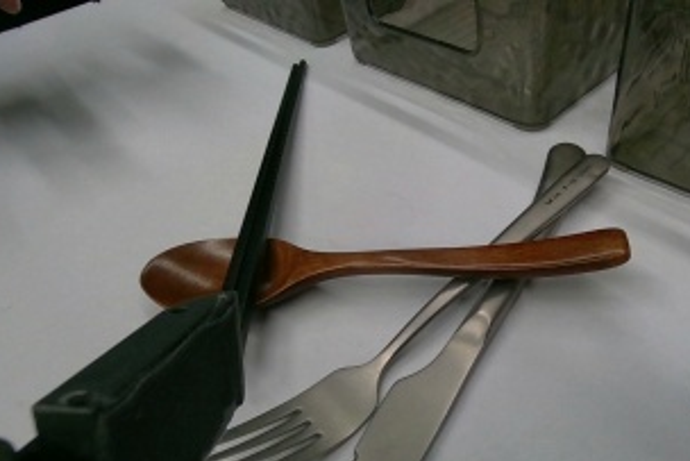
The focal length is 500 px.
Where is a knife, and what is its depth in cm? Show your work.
Location: (398, 437)
Opposite edges: (388, 395), (441, 426)
Size in pixels = √((441 - 388)² + (426 - 395)²) = 61 px
True size ≈ 2.0 cm
Distance = focal length × true size / size in pixels = 500 × 2.0 / 61 = 16.4 cm
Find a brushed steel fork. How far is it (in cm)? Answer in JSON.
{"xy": [300, 430], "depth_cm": 15.5}
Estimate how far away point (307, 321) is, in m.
0.186
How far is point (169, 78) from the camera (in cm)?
34.6
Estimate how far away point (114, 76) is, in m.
0.361
